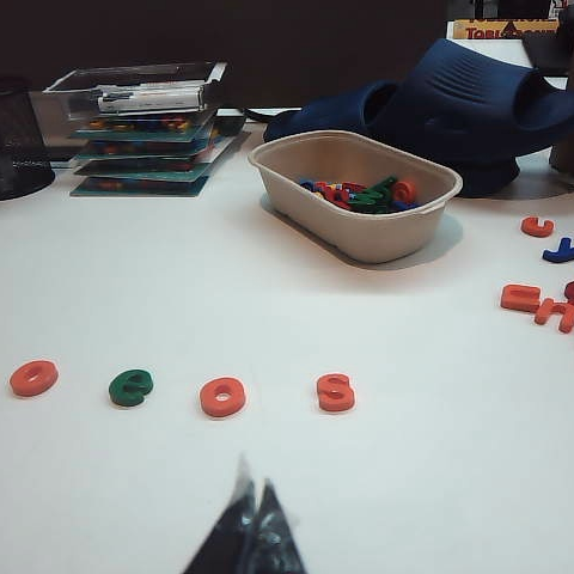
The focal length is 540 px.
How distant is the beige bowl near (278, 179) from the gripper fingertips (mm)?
Looks like 359 millimetres.

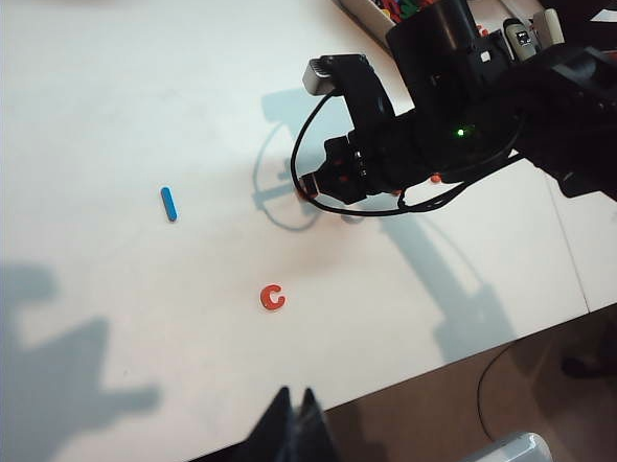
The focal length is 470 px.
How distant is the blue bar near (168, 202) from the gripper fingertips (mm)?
Looks like 375 millimetres.

